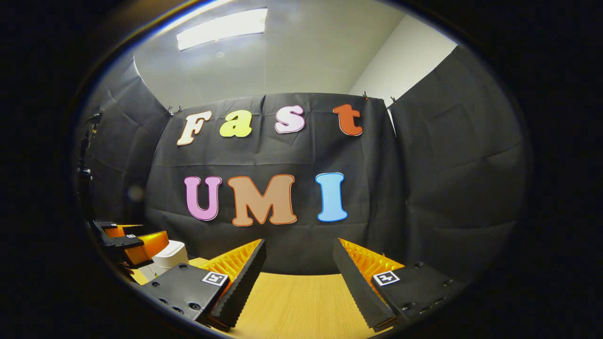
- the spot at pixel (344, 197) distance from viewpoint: 78.4 cm
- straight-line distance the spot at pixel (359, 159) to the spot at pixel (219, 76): 211.3 cm
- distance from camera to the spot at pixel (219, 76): 138.9 cm
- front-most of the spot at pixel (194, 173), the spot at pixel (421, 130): the spot at pixel (421, 130)
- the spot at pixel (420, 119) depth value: 61.3 cm
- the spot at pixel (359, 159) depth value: 81.1 cm
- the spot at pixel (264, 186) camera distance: 81.4 cm
